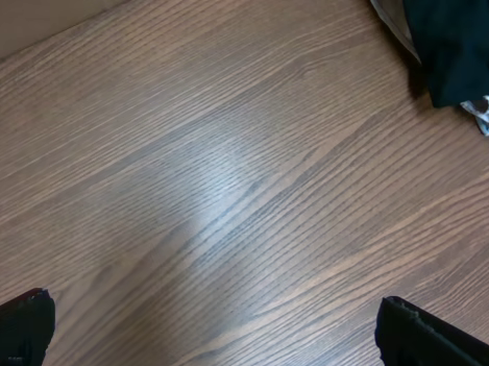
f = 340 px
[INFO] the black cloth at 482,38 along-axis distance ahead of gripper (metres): 0.288
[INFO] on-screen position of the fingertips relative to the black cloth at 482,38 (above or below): below
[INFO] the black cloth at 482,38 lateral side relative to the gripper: right
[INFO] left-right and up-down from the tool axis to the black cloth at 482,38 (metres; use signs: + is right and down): (0.257, -0.060)
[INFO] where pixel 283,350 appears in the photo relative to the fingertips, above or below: below
